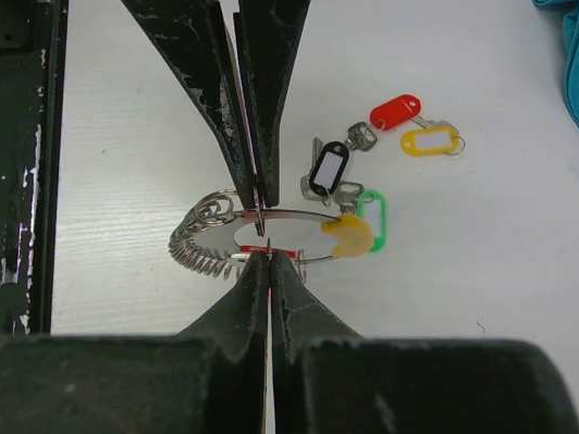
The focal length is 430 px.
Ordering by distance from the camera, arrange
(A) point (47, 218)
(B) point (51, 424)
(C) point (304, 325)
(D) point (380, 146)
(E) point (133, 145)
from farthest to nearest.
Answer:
(D) point (380, 146), (E) point (133, 145), (A) point (47, 218), (C) point (304, 325), (B) point (51, 424)

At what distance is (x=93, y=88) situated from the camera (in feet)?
1.10

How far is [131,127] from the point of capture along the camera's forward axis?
329mm

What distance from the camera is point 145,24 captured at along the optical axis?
0.305ft

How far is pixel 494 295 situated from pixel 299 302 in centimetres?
27.6

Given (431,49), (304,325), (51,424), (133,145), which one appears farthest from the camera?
(431,49)

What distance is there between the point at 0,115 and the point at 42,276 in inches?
5.21

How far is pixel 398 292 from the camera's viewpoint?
1.040ft

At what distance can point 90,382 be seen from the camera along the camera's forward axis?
3.2 centimetres

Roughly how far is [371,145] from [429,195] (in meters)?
0.06

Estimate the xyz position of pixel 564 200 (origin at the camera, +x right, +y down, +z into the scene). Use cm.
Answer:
(22.6, -1.4, 35.3)

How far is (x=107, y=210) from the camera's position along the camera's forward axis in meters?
0.31

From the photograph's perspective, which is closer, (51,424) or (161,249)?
(51,424)

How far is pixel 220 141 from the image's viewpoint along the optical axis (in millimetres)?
129

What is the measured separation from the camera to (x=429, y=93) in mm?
366

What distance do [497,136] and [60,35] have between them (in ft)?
1.24

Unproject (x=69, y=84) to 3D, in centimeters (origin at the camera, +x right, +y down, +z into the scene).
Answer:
(-17.8, -10.7, 33.4)

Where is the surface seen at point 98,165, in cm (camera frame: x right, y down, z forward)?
(-14.6, -3.9, 31.8)

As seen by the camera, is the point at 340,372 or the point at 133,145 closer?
the point at 340,372

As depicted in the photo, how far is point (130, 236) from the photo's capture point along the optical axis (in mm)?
306

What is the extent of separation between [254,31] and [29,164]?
0.28 m

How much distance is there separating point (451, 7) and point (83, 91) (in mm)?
335

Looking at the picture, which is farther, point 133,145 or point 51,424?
point 133,145
